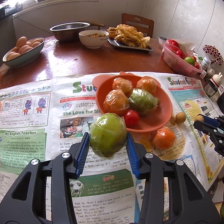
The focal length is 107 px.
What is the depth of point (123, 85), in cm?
19.4
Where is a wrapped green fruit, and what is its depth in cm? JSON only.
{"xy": [143, 101], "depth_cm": 17.3}
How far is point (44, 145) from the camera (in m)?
0.145
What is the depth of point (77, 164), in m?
0.071
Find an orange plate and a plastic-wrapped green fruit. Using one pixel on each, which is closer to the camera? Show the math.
Orange plate: pixel (164, 110), depth ≈ 20.3 cm
Plastic-wrapped green fruit: pixel (108, 134), depth ≈ 10.0 cm
Depths: 10.0 < 20.3
Closer to the camera: plastic-wrapped green fruit
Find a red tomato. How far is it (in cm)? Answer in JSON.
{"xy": [131, 117], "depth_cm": 16.6}
